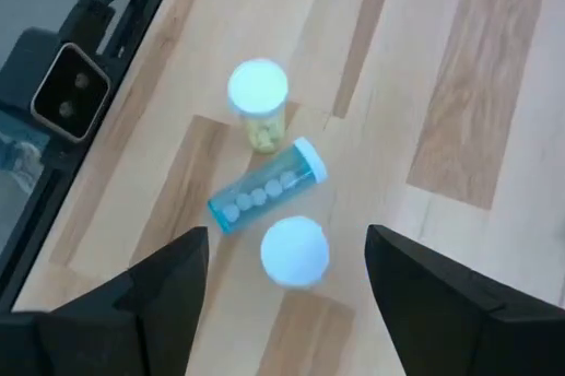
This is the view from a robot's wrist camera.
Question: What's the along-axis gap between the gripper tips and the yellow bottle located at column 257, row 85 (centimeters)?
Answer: 6.1

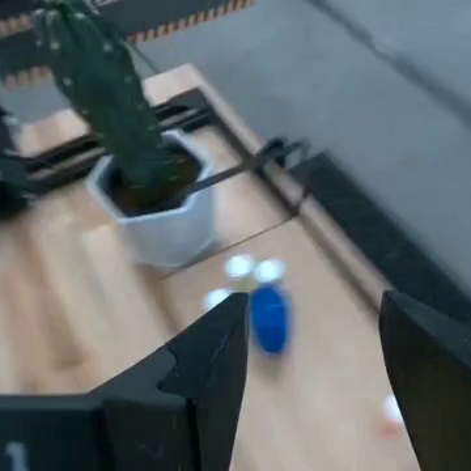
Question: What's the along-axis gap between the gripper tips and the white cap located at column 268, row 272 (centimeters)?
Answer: 32.2

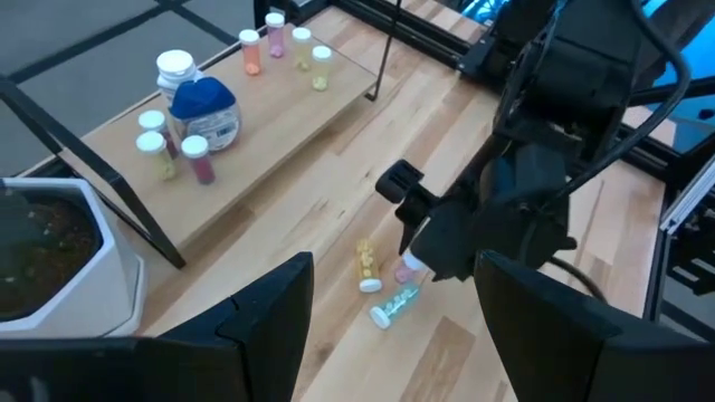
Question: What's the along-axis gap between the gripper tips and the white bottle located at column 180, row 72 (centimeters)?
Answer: 34.4

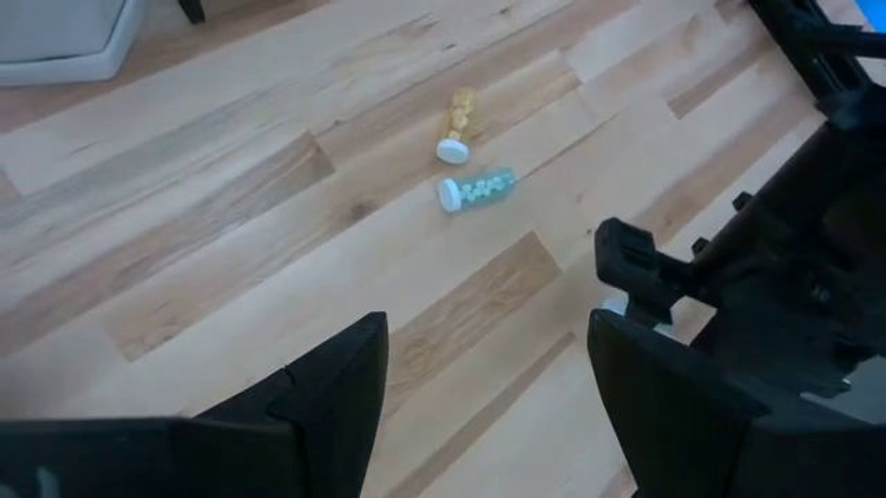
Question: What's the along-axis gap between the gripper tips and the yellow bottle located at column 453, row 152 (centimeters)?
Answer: 28.4

